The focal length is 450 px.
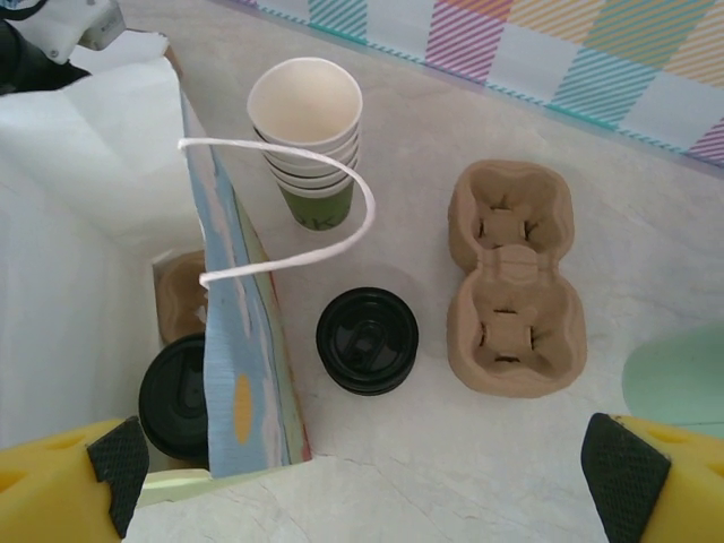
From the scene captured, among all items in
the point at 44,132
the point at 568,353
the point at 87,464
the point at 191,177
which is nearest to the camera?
the point at 87,464

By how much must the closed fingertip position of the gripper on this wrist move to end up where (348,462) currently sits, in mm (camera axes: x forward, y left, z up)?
(313, 9, -138)

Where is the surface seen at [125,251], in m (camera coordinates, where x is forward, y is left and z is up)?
(0.379, 0.198, 0.018)

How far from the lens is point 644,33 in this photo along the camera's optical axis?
45.5cm

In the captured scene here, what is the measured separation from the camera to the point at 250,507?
0.392 metres

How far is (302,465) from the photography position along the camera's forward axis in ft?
1.328

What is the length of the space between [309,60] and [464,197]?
0.588 feet

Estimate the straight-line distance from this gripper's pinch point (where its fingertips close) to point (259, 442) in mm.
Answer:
142

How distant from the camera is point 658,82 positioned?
490 mm

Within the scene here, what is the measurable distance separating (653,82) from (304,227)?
0.422 metres

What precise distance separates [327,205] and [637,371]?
33.0 centimetres

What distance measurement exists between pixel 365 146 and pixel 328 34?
0.205 m

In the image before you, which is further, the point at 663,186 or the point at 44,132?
the point at 663,186

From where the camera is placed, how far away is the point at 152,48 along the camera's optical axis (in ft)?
1.686

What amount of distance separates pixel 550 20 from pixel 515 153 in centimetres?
14.3

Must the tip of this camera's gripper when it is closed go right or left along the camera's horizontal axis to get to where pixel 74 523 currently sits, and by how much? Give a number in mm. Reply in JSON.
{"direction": "left", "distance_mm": 48}

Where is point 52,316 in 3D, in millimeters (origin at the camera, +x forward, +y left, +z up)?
(270, 187, -27)

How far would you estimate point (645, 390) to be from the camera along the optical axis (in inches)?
15.65

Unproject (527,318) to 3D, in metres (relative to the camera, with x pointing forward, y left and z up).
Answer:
(0.406, -0.156, -0.042)

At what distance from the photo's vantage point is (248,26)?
0.614 metres

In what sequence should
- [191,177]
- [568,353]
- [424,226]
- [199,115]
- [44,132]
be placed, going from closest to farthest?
[191,177]
[44,132]
[568,353]
[424,226]
[199,115]

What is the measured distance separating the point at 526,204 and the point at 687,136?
0.263 metres

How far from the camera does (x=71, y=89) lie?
227 mm

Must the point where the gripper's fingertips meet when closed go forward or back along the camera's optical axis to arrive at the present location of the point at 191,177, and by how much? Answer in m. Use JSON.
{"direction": "forward", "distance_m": 0.108}

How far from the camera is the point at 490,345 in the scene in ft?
1.308

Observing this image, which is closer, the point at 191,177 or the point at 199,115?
the point at 191,177

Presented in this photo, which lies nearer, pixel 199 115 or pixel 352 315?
pixel 352 315
